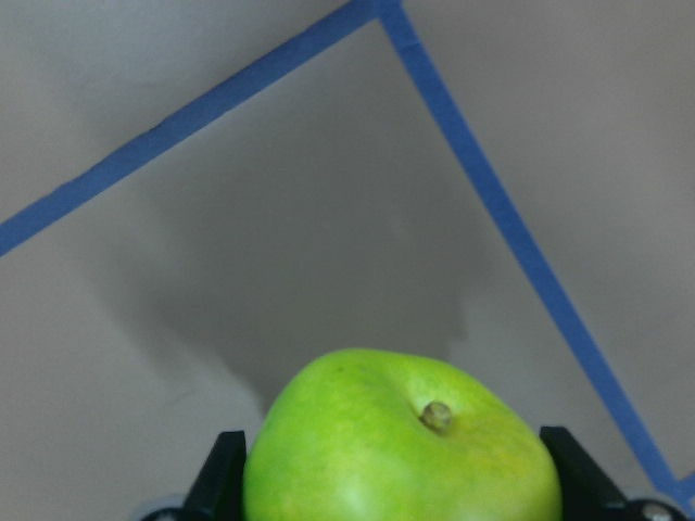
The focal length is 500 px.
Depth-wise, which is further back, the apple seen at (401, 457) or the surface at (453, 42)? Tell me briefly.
The surface at (453, 42) is further away.
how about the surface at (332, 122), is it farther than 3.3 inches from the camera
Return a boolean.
true
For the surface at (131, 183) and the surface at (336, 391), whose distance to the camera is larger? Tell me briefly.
Farther: the surface at (131, 183)
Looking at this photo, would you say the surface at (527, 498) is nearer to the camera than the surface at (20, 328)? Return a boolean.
true
